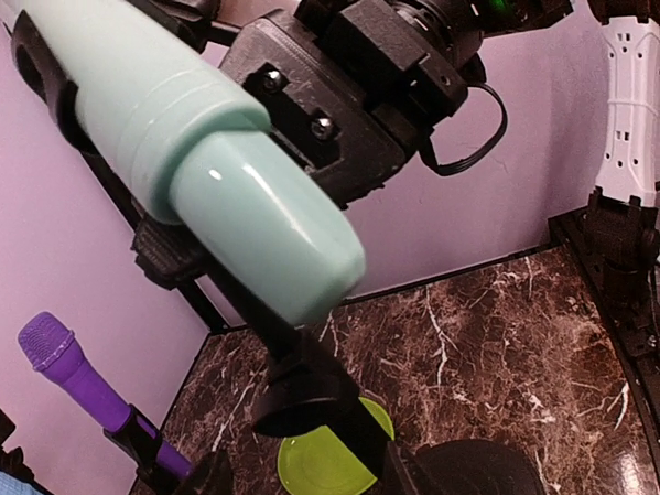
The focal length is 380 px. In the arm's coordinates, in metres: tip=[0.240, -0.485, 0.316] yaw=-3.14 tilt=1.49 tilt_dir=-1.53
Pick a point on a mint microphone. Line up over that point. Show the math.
Mint microphone: at (241, 187)
Going straight down, the gripper lands: below the picture
Error right in the picture ≈ 0.026 m
Error up in the picture ≈ 0.005 m
Picture right, in the arm's axes = (cos(yaw), sin(yaw)) = (cos(-3.14), sin(-3.14)) = (-1.000, -0.002)
Picture up, in the arm's axes = (-sin(yaw), cos(yaw)) = (0.002, -1.000)
Move = error right · picture right + error up · picture up = 0.026 · (-1.000, -0.002) + 0.005 · (0.002, -1.000) = (-0.026, -0.005) m
Target = tip + move = (0.240, -0.485) + (-0.026, -0.005) = (0.214, -0.490) m
Length of the move = √((-0.026)² + (-0.005)²) = 0.026 m
Already lined up (within 0.02 m)? 0.026 ≥ 0.02, so no
